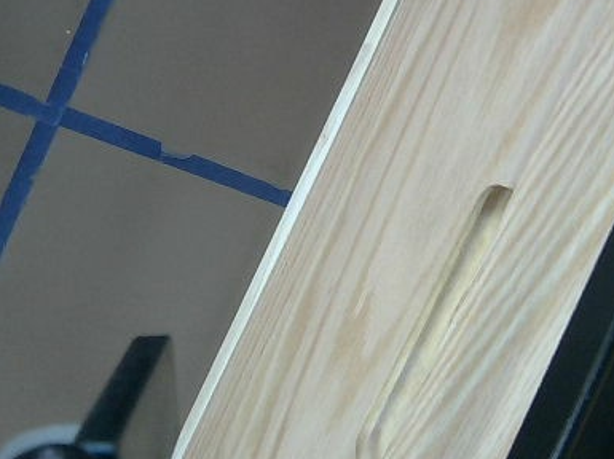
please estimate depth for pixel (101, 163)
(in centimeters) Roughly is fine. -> Somewhere near 37 centimeters.
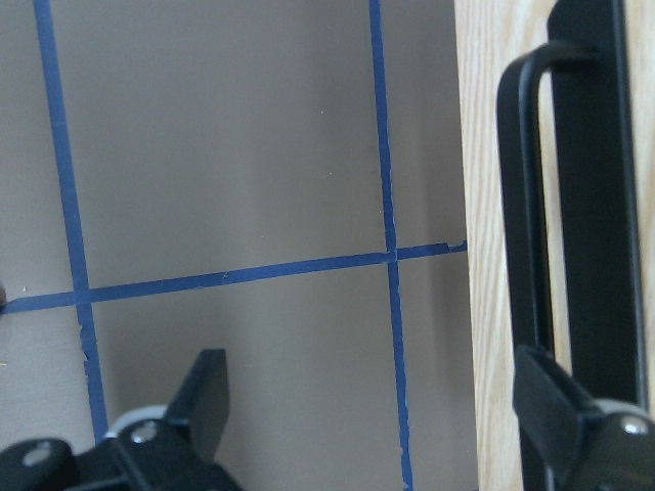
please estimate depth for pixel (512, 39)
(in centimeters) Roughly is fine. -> Somewhere near 20 centimeters.
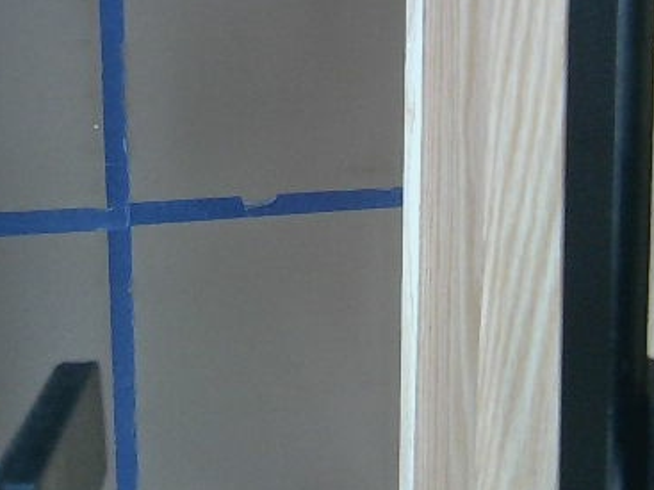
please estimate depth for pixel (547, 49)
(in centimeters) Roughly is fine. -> Somewhere near 24 centimeters.
